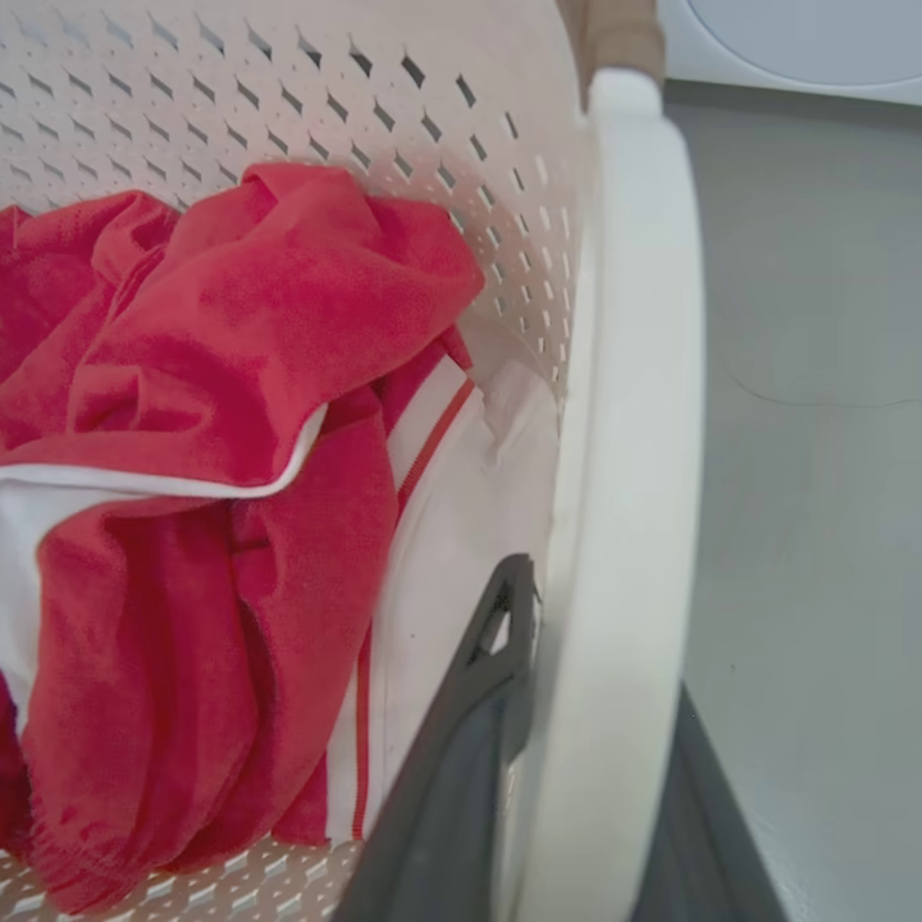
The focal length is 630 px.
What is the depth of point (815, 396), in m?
0.220
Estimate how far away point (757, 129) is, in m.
0.234
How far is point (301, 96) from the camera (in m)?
0.149
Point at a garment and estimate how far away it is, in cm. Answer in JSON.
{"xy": [210, 343], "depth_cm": 14.0}
